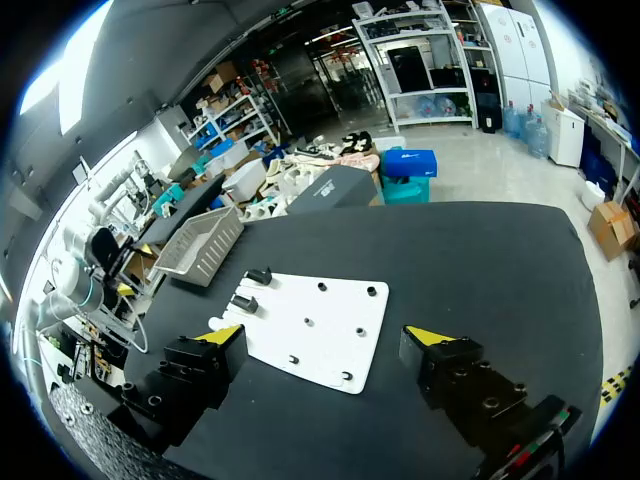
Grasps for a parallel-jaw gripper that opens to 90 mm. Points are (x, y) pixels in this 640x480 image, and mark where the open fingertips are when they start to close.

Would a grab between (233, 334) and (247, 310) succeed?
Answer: No

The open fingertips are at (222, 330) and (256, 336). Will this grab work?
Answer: No

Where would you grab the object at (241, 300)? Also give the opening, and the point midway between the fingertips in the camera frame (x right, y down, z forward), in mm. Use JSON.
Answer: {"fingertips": [[241, 321], [257, 292]], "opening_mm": 62, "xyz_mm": [-137, 101, 358]}

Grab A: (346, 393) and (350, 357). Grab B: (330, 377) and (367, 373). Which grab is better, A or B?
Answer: A

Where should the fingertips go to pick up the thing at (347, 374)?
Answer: [[346, 387], [347, 363]]

